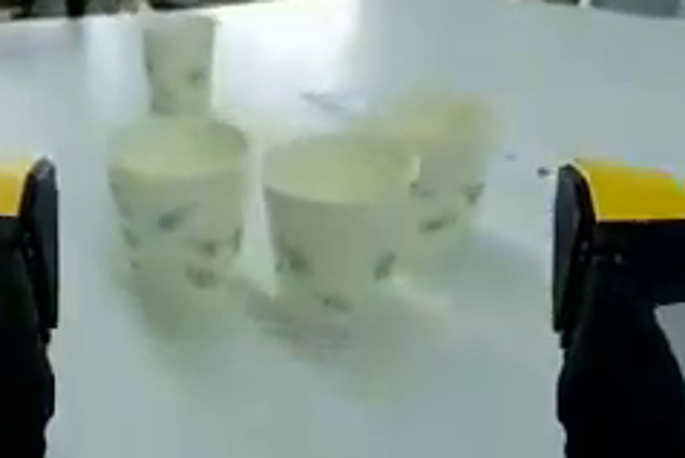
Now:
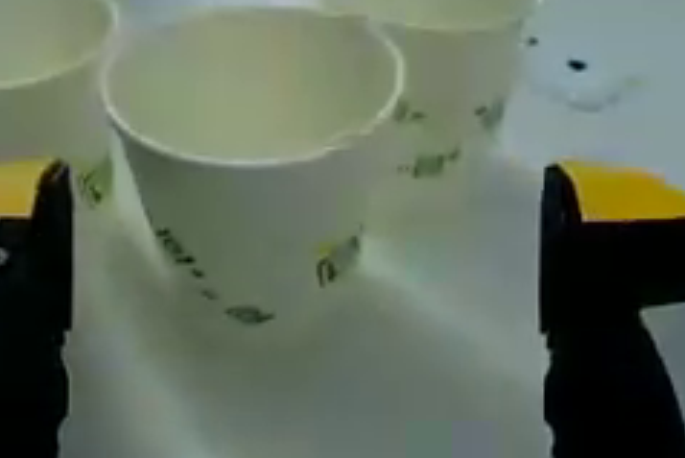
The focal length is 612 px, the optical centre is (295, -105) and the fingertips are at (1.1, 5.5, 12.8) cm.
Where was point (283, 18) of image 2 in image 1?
[344, 142]
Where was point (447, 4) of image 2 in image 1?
[464, 128]
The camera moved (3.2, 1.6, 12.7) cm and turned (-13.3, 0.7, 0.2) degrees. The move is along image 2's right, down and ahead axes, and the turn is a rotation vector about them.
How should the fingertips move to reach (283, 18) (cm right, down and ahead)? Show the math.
Match in image 1: (344, 142)
Lens distortion: too large to triangulate
Estimated depth ~ 15.8 cm
Right of the camera = (x - centre x) * depth / focal length = (283 - 295) * 15.8 / 612 = -0.3 cm
Down from the camera = (y - centre y) * depth / focal length = (18 - (-105)) * 15.8 / 612 = 3.2 cm
Offset = (right, down, depth) - fingertips = (-0.3, 3.2, 15.8) - (1.1, 5.5, 12.8) = (-1.4, -2.3, 3.0) cm
If I closed now, would that point be between the fingertips? no
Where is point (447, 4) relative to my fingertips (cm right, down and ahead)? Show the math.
Match in image 1: (464, 128)
Lens distortion: too large to triangulate
Estimated depth ~ 19.9 cm
Right of the camera ~ 5.1 cm
Down from the camera ~ 3.7 cm
Offset = (right, down, depth) - fingertips = (5.1, 3.7, 19.9) - (1.1, 5.5, 12.8) = (4.0, -1.8, 7.1) cm
If I closed now, would that point be between the fingertips? no
